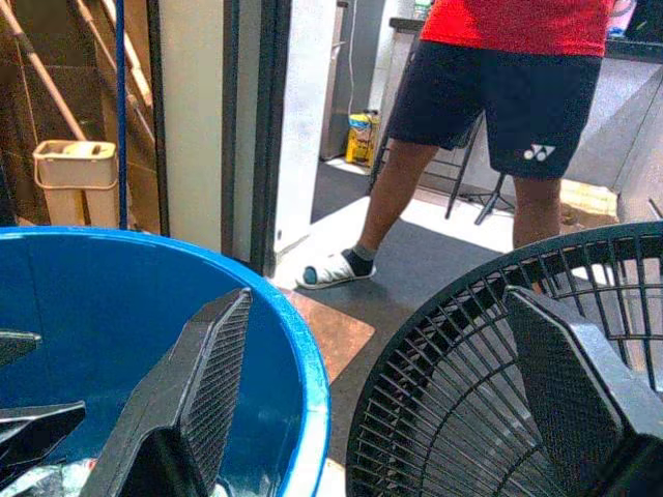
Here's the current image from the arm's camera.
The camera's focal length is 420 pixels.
Between the spot at pixel column 193, row 29 and the spot at pixel column 18, row 300, the one that comes first in depth is the spot at pixel column 18, row 300.
The Euclidean distance from the spot at pixel column 36, row 239 to the spot at pixel column 303, row 238 measures 42.3 inches.
Measured in 3D, the distance from the spot at pixel column 227, row 115 to the spot at pixel column 18, row 300 is 29.0 inches.
The Euclidean distance from the spot at pixel column 166, row 229 to the spot at pixel column 347, row 362 measures 26.3 inches.
The range from the camera to the spot at pixel column 347, row 362 is 38.2 inches.
